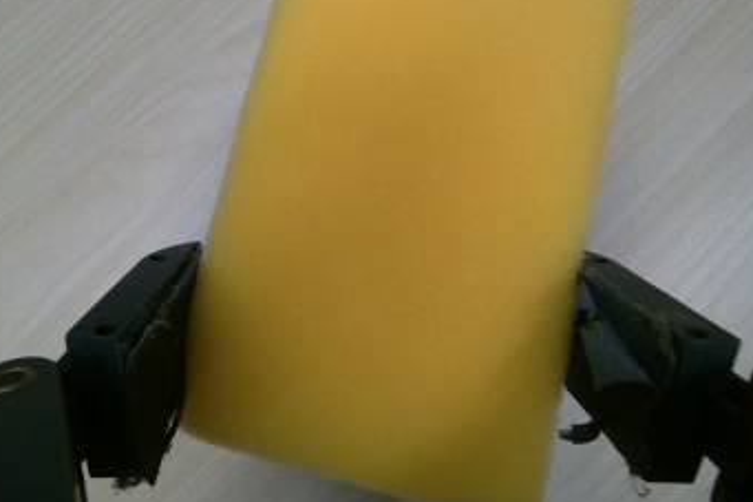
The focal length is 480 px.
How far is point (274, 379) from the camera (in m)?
0.08
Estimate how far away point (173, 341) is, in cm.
8.1
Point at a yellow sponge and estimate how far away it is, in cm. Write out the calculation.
Position in the image: (378, 337)
Opposite edges: (222, 191), (579, 254)
Apparent size = √((579 − 222)² + (254 − 191)²) = 363 px
Actual size ≈ 6.6 cm
Distance from the camera = focal length × actual size / apparent size = 480 × 6.6 / 363 = 8.7 cm
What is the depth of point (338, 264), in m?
0.08
